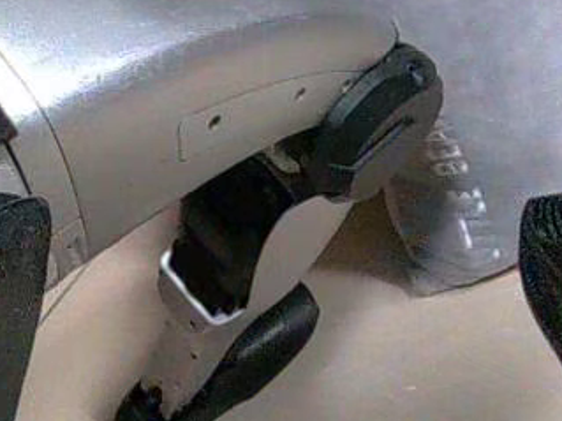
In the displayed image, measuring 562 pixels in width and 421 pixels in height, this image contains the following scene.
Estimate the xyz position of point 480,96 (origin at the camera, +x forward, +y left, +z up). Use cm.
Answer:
(44.8, -12.2, 7.1)

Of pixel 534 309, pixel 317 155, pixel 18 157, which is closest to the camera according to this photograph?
pixel 534 309

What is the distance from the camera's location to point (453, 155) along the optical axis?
47.3cm

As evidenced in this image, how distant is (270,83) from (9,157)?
0.112 metres

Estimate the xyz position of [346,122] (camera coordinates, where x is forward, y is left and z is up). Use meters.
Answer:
(0.308, -0.027, 0.038)

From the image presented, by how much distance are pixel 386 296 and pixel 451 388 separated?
0.083 metres

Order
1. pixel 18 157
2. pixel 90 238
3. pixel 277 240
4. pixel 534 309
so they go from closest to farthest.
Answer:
pixel 534 309
pixel 18 157
pixel 90 238
pixel 277 240

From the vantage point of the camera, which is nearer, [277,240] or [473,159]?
[277,240]

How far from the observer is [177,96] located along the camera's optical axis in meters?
0.214

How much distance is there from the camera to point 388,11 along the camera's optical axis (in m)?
0.392

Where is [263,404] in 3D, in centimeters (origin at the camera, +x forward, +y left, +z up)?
(57.5, 1.5, -15.1)

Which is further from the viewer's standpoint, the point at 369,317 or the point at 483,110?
the point at 369,317

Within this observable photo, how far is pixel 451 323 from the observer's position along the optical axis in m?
0.557

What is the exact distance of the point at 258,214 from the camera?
370 millimetres

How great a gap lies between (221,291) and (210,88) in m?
0.211

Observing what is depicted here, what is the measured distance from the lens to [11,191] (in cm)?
17.4

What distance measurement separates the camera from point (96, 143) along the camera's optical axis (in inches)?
7.62

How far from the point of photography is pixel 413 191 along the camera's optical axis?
50.2 cm

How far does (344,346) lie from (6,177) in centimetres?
43.7

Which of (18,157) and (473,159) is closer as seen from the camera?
(18,157)

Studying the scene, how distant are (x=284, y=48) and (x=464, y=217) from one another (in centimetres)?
29.0

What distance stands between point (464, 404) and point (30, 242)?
1.597ft

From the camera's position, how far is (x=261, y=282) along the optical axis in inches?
16.10
